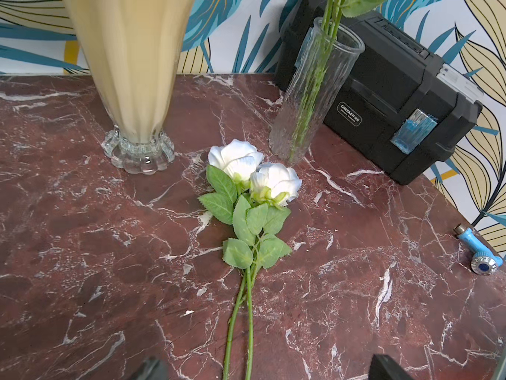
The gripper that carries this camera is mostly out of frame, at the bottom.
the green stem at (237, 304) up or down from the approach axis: down
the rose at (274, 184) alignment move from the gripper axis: right: 1 cm, then down: 3 cm
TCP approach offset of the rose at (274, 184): 28 cm
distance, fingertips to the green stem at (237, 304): 21 cm
